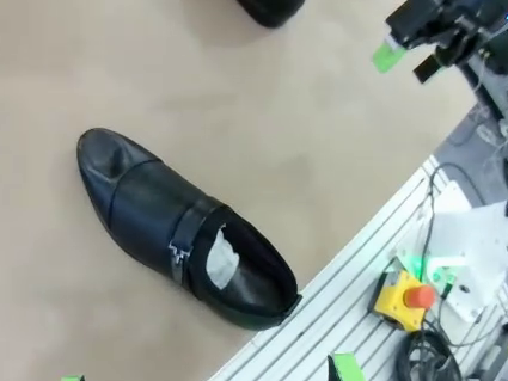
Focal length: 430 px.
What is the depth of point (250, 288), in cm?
41.5
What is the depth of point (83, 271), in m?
0.43
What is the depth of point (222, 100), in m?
0.50
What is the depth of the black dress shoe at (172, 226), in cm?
42.3
